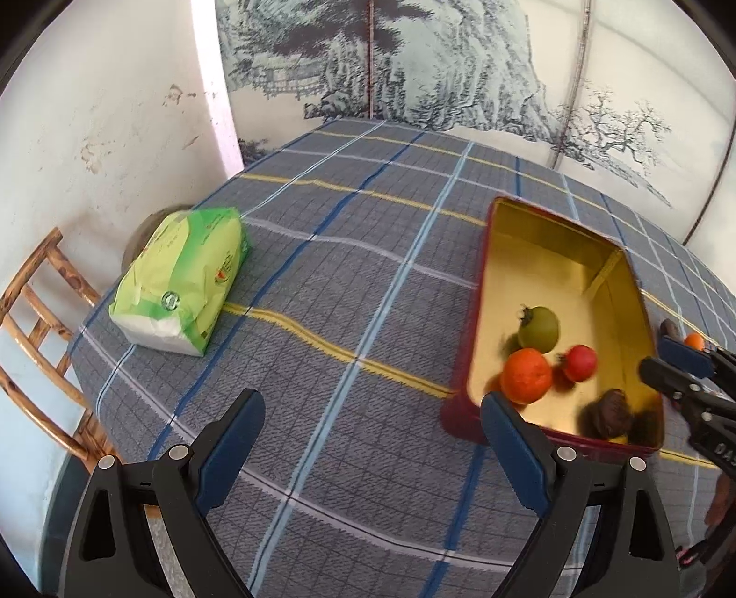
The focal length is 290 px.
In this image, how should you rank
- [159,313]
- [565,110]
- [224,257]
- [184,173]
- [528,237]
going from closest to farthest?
[159,313], [224,257], [528,237], [565,110], [184,173]

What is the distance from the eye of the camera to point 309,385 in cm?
19.3

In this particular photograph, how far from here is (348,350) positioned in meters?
0.211

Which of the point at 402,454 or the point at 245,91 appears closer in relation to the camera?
the point at 402,454

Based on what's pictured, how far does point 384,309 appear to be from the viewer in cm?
23.6

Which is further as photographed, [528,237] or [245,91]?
[245,91]

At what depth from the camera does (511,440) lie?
2.99 inches

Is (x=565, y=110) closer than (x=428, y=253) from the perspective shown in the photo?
No

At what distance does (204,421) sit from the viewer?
15.9 centimetres

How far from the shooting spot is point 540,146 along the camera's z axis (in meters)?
0.546

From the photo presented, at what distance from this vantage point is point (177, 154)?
0.693 meters

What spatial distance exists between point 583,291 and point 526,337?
140 mm

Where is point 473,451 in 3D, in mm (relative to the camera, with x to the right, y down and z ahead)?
(70, 100, 161)

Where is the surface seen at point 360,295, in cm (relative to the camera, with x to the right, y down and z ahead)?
(-0.6, -0.3, 24.3)

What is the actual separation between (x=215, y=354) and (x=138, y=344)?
0.093 metres

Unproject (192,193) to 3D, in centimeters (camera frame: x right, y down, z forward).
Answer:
(-60.6, -37.1, 81.5)

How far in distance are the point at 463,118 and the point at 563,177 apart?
0.930 feet

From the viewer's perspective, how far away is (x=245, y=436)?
8.6 cm

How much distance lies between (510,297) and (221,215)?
281 millimetres

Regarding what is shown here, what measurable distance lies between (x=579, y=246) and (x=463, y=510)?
0.297 meters

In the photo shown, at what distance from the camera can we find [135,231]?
65.3 cm

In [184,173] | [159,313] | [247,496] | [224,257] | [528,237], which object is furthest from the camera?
[184,173]

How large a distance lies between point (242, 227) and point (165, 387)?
16.3 cm
